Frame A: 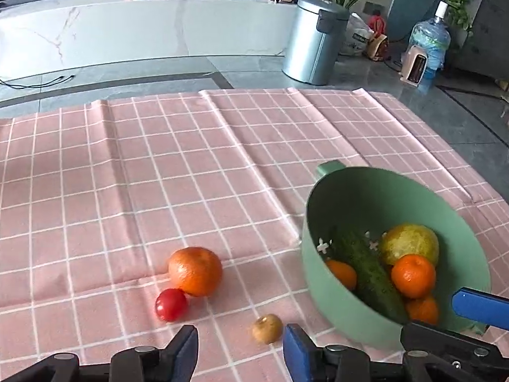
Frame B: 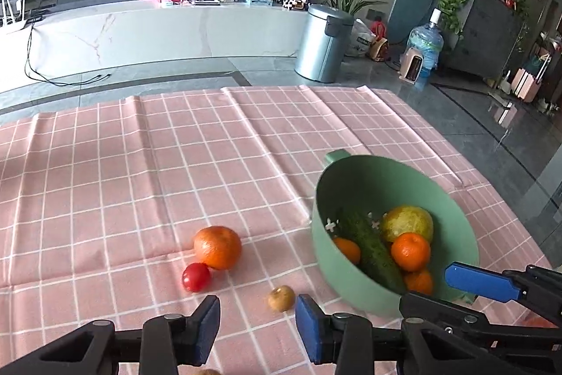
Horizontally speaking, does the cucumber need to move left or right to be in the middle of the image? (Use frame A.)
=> Left.
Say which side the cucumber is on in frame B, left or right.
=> Right.
